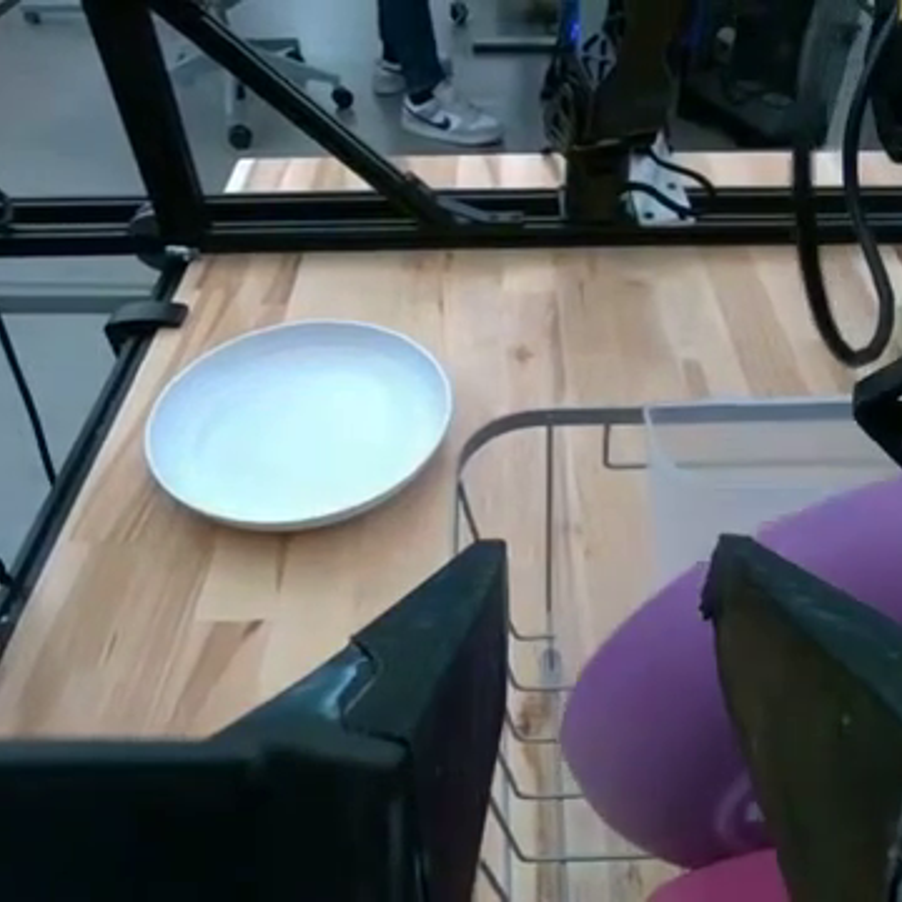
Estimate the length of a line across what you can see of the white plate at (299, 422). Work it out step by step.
Real size ~ 18.9 cm
Edge pixels: (149, 425), (447, 425)
Size in pixels = 447 - 149 = 298 px
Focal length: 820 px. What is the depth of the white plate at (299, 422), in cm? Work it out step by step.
Distance = focal length * real size / size in pixels = 820 * 18.9 / 298 = 52.0 cm
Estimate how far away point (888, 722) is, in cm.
6.3
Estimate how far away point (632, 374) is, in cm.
59.8
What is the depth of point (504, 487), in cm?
51.7
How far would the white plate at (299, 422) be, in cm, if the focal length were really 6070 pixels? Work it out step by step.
Distance = focal length * real size / size in pixels = 6070 * 18.9 / 298 = 385.0 cm
